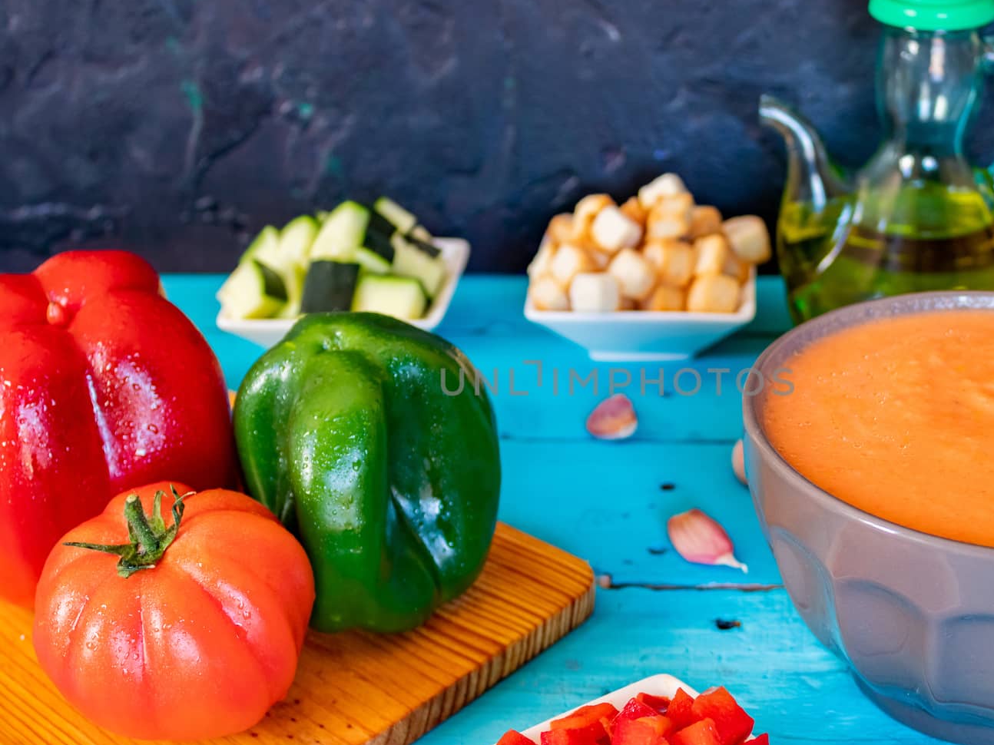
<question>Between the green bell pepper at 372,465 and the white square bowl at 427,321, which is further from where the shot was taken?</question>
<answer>the white square bowl</answer>
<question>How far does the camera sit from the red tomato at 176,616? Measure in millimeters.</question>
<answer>597 millimeters</answer>
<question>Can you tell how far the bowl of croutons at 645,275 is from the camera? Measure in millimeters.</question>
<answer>837 millimeters</answer>
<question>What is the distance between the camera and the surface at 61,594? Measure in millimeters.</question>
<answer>605 millimeters</answer>
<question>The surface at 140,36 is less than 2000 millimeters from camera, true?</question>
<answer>yep</answer>
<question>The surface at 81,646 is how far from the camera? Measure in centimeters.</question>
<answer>59.9 centimeters</answer>
